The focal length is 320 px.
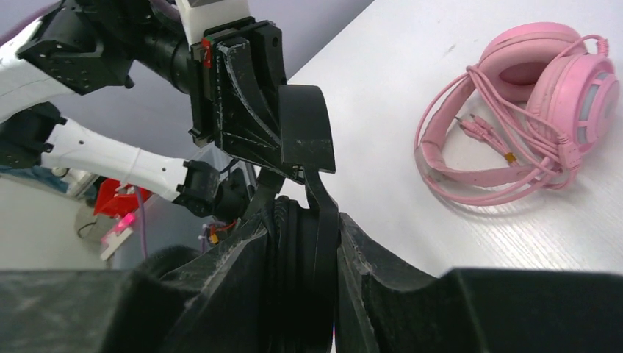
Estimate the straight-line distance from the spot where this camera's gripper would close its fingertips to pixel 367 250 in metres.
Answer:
0.06

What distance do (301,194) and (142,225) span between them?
0.56 metres

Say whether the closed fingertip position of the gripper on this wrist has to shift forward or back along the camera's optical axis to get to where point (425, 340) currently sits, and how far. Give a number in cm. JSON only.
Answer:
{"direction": "back", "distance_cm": 9.9}

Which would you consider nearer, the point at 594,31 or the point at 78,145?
the point at 594,31

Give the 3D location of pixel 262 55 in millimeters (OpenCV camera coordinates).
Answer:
(-35, -91, 240)

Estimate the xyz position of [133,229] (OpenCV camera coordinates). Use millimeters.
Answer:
(-517, 159, 926)

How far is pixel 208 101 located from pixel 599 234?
1.269ft

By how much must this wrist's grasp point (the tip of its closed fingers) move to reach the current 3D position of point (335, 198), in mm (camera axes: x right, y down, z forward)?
(46, 20, 376)

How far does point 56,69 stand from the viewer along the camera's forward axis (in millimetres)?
282

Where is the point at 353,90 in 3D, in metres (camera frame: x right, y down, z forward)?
(0.085, -0.162, 0.605)

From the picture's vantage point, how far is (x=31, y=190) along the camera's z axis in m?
2.24

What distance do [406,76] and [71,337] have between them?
0.57m

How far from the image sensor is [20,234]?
2139 millimetres

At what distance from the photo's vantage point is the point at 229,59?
0.699 feet

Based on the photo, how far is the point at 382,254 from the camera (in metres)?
0.09

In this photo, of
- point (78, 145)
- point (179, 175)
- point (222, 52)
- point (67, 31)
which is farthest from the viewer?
point (179, 175)

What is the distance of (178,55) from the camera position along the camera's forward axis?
249 mm

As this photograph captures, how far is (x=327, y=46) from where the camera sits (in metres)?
0.71

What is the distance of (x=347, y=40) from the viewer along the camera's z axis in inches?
26.73

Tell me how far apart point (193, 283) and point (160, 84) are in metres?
0.77

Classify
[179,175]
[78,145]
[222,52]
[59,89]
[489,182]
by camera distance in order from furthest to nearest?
1. [179,175]
2. [78,145]
3. [489,182]
4. [59,89]
5. [222,52]

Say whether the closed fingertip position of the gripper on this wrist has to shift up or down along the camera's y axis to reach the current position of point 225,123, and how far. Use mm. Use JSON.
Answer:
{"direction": "up", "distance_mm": 60}

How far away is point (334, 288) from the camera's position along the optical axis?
0.340 feet

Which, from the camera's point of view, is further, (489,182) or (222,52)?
(489,182)

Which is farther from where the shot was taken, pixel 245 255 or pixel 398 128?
pixel 398 128

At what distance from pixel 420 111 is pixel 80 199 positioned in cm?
156.8

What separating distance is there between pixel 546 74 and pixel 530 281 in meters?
0.35
